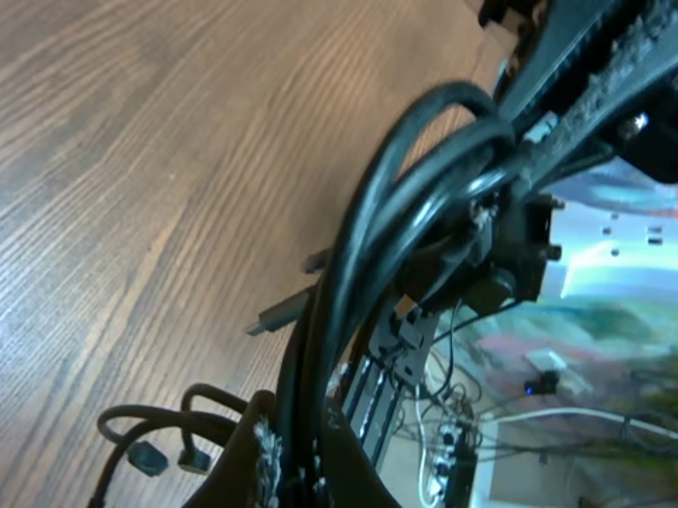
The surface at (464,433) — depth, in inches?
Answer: 63.2 in
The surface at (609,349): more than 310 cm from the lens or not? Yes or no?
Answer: No
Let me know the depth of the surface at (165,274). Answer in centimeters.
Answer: 35.0 cm
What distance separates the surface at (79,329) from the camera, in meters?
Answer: 0.302 m
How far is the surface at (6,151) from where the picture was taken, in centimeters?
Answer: 30.4 cm
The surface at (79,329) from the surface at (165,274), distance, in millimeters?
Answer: 73 mm
